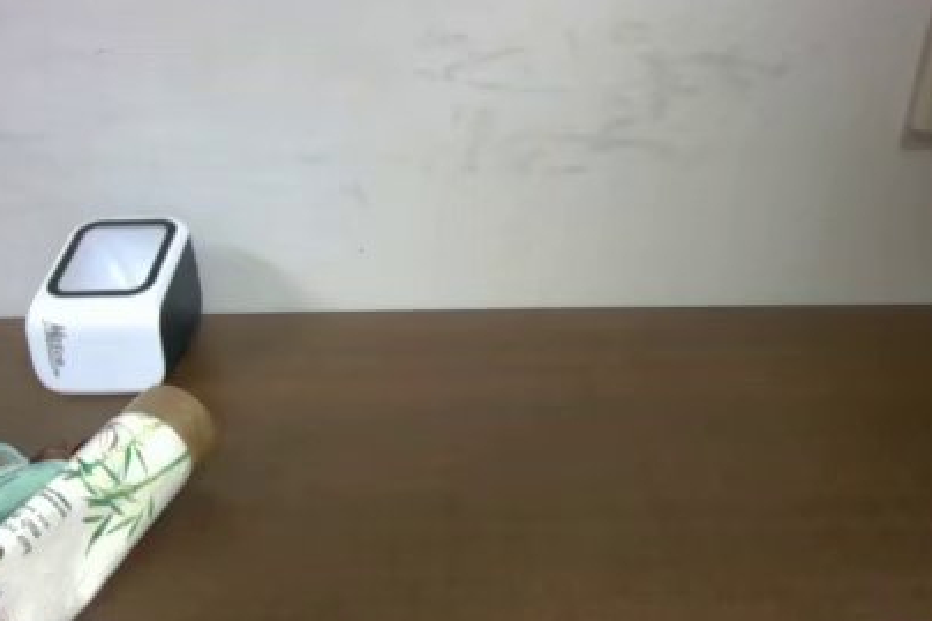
breadth of the white barcode scanner at 114,308 (m) = 0.115
